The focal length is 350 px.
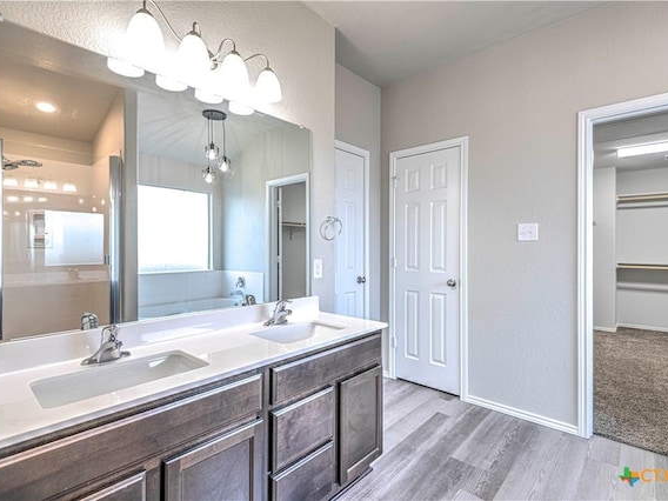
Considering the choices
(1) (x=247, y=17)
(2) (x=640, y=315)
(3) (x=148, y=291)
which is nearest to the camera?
(3) (x=148, y=291)

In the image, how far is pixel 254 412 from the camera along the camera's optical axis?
4.12ft

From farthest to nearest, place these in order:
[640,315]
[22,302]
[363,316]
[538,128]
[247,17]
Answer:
1. [640,315]
2. [363,316]
3. [538,128]
4. [247,17]
5. [22,302]

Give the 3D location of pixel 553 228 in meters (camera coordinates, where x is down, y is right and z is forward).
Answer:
(-0.15, 1.48, 2.30)

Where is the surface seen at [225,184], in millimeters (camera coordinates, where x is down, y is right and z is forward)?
(-344, -560, 1801)

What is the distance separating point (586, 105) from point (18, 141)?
2.92m

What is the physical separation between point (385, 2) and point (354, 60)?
696 mm

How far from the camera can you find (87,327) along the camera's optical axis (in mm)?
1321

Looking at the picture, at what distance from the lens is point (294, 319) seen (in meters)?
2.03

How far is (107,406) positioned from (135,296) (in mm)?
638

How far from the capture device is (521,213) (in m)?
2.44

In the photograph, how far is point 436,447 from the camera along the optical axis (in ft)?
6.83

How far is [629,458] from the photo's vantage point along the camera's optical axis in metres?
1.95

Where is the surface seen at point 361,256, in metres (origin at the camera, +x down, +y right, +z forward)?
(0.06, 0.25, 3.09)

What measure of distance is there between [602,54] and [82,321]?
10.2 ft

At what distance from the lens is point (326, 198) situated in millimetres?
2276

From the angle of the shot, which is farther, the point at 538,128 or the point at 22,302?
the point at 538,128

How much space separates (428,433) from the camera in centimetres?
224

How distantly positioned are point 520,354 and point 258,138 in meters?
2.29

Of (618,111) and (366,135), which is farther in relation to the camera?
(366,135)

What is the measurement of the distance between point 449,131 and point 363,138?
0.74m

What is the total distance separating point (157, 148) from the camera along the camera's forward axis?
155cm
